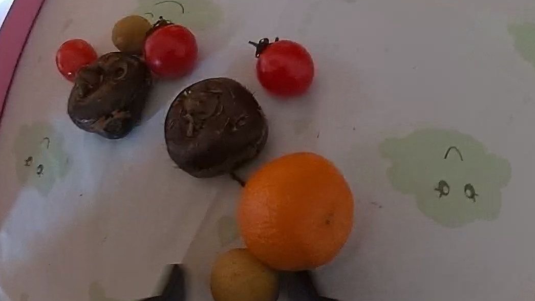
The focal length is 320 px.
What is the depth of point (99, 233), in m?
0.155
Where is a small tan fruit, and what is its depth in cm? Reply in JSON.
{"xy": [243, 284], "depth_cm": 10.6}
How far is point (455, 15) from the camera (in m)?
0.127
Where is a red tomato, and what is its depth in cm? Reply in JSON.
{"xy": [76, 54], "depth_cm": 16.6}
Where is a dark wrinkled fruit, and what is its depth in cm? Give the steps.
Position in the image: (215, 121)
Edges: (169, 154), (256, 101)
Apparent size = sqrt((256 - 169)**2 + (154 - 101)**2) = 102 px
True size ~ 4.5 cm
Distance from the camera = focal length * true size / apparent size = 320 * 4.5 / 102 = 14.1 cm
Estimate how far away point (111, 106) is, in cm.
15.2
